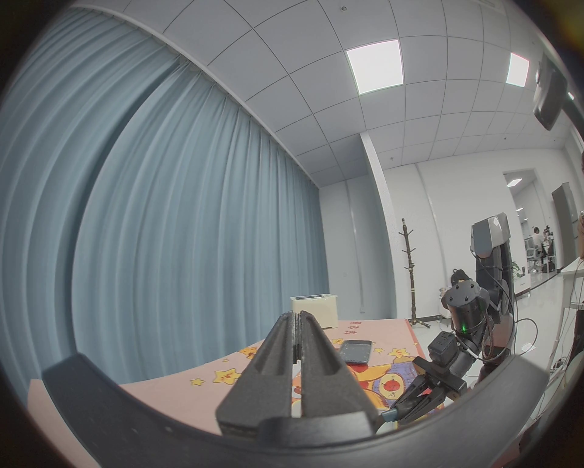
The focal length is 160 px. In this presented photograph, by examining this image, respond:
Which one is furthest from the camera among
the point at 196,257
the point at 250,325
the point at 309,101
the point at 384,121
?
the point at 384,121

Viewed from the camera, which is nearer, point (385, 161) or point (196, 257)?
point (196, 257)

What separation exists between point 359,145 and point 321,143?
62.3cm

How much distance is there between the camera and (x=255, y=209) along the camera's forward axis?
1.457 m

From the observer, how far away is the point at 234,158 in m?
1.313

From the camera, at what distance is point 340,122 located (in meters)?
1.825

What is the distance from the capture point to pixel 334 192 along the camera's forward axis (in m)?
3.259

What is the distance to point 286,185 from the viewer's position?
210.2 centimetres

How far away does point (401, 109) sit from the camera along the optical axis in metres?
1.478

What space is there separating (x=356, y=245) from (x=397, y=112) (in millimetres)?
2239

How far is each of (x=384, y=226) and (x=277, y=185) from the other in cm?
138.3

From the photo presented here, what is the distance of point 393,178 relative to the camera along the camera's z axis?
263.8 centimetres

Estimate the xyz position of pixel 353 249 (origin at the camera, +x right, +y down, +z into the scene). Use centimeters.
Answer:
(116.6, 31.9, 282.6)

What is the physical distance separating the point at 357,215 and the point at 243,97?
8.707ft

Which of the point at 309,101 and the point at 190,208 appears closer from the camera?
the point at 190,208

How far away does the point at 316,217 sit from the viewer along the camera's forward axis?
293.9 cm

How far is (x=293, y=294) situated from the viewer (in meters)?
1.752

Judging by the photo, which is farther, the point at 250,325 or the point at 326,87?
the point at 326,87

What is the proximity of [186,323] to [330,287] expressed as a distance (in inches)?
101.93

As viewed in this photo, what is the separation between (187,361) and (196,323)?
9.71 inches

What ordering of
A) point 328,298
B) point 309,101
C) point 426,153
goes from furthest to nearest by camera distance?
point 426,153
point 309,101
point 328,298

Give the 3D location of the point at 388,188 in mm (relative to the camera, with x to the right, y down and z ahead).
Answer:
(1839, -841, 2639)

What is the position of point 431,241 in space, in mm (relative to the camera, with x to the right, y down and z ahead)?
(2332, 139, 2099)
